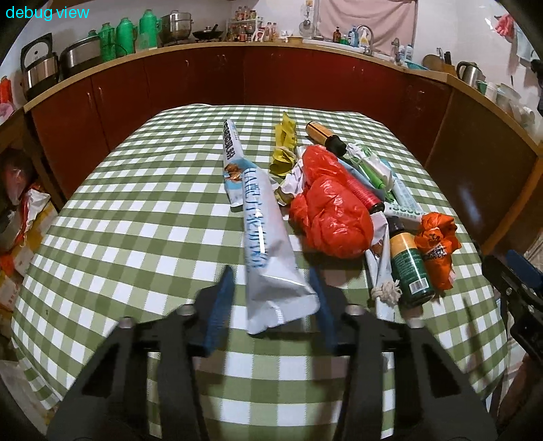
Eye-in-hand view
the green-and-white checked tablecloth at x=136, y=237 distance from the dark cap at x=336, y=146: 0.231 m
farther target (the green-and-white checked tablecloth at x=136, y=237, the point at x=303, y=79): the point at x=303, y=79
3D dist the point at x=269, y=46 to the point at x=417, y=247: 2.001 m
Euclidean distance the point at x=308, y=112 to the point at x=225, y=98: 1.572 m
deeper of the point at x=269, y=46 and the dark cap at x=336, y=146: the point at x=269, y=46
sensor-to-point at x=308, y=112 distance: 0.371 m
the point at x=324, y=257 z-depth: 0.142 m
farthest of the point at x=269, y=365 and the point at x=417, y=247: the point at x=417, y=247
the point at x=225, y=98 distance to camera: 1.595 m
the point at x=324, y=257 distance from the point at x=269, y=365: 0.081 m
